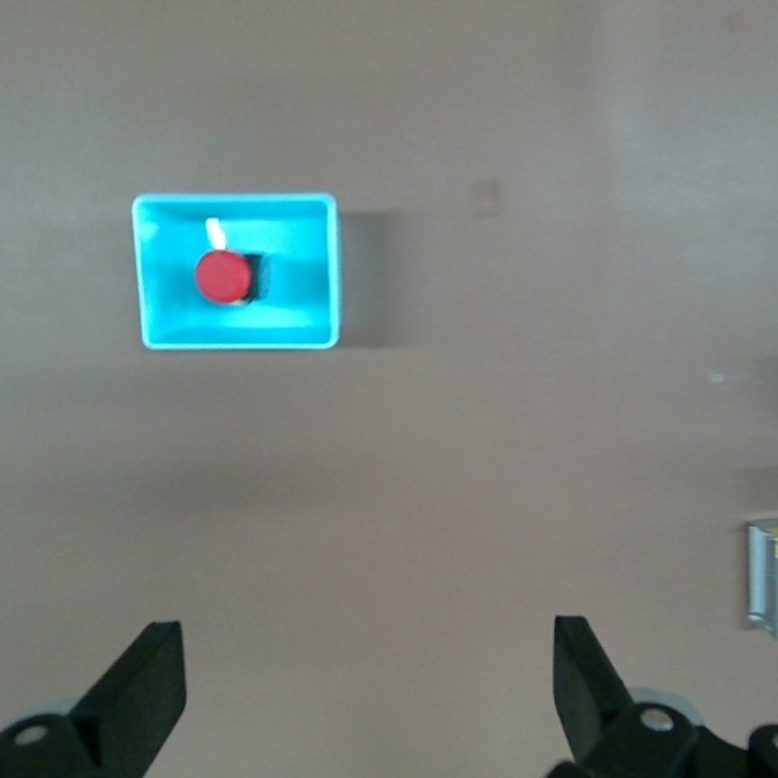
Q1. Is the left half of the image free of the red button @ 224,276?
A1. No.

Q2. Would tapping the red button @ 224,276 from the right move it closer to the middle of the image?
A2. No.

